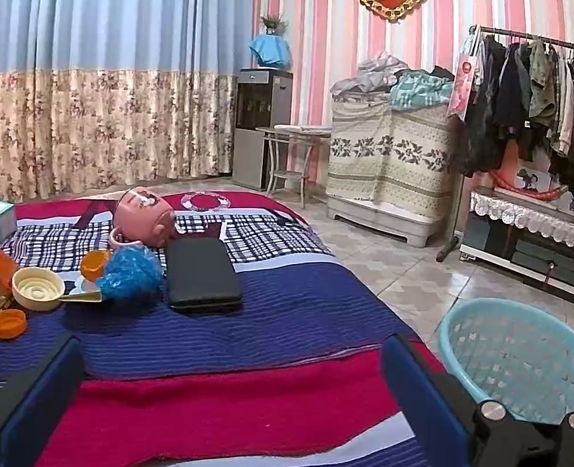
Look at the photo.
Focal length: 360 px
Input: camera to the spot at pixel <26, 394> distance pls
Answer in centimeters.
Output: 6.5 centimeters
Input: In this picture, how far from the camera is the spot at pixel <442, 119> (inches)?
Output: 70.7 inches
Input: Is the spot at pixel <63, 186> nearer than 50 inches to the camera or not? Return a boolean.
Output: False
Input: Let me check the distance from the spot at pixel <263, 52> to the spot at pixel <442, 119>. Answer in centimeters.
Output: 165.5 centimeters
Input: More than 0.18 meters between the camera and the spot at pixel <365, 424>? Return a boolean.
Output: True
